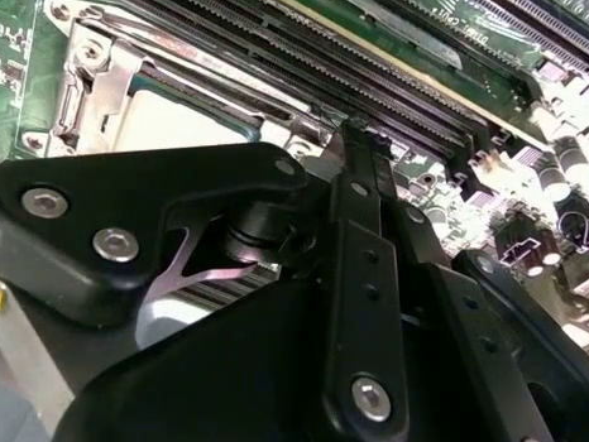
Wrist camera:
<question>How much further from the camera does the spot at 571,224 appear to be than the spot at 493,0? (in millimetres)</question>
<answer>Around 47 mm</answer>
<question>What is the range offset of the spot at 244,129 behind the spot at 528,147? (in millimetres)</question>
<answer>Around 25 mm</answer>
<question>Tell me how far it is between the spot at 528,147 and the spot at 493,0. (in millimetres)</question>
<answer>Around 41 mm</answer>
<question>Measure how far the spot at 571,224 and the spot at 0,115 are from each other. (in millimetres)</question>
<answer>Around 198 mm</answer>
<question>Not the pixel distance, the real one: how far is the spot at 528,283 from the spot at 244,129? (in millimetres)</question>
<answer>Around 128 mm</answer>
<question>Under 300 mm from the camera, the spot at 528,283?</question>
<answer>Yes</answer>
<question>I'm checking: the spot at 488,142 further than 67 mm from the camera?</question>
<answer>Yes</answer>
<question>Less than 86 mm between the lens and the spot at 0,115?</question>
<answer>No</answer>
